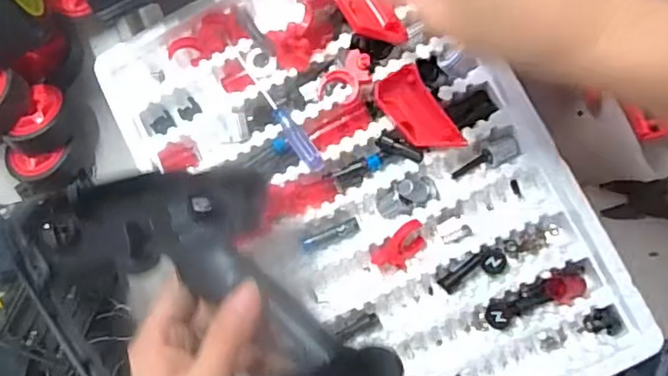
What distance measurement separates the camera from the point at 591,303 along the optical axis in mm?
387

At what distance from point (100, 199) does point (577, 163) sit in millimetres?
329

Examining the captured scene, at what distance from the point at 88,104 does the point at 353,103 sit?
20.7cm

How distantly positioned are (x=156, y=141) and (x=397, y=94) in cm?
17.4

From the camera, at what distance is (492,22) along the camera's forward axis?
10.85 inches

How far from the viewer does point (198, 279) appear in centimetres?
30.4

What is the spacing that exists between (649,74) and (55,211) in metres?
0.308

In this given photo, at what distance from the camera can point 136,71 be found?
434 mm

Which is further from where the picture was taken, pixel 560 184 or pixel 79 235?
pixel 560 184

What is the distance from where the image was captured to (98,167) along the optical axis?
448 millimetres

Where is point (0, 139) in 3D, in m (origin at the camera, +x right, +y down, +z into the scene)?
(-0.244, -0.036, 0.411)

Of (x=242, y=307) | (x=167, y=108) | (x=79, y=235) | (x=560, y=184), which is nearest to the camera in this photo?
(x=242, y=307)

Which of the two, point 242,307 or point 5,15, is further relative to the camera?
point 5,15

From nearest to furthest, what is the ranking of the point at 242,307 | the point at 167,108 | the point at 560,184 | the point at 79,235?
the point at 242,307, the point at 79,235, the point at 560,184, the point at 167,108

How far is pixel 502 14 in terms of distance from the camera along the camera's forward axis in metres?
0.274

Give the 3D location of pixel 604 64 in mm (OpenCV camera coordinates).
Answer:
(118, -54, 272)

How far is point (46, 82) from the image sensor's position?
43.0 cm

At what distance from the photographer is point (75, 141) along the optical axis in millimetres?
441

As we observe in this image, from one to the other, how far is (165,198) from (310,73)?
143 mm

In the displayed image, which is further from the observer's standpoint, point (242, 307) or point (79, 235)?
point (79, 235)

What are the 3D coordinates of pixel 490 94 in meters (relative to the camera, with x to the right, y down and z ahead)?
(0.104, -0.063, 0.412)

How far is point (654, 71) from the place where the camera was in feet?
0.892

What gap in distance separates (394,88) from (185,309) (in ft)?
0.640
